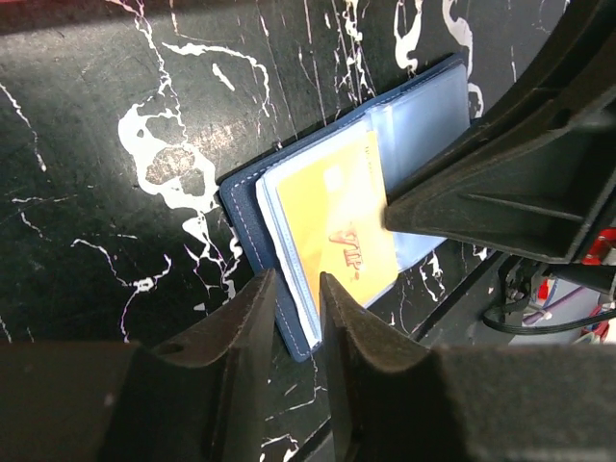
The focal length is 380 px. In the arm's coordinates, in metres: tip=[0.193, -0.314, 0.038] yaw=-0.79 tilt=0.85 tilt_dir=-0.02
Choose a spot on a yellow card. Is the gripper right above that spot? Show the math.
Yellow card: pixel (336, 231)
Where the gripper would land: (278, 270)
Offset right in the picture ≈ 0.029 m
Offset up in the picture ≈ 0.012 m
Picture right, in the arm's axes = (cos(yaw), sin(yaw)) = (cos(-0.79), sin(-0.79)) = (0.704, -0.710)
Picture up, in the arm's axes = (-sin(yaw), cos(yaw)) = (0.710, 0.704)
Move = offset right × picture right + offset up × picture up = 0.029 × (0.704, -0.710) + 0.012 × (0.710, 0.704) = (0.029, -0.012) m
New position = tip + move = (0.193, -0.314) + (0.029, -0.012) = (0.222, -0.326) m
Length of the move = √(0.029² + (-0.012)²) = 0.031 m
Lined up (within 0.02 m)? 0.031 ≥ 0.02, so no
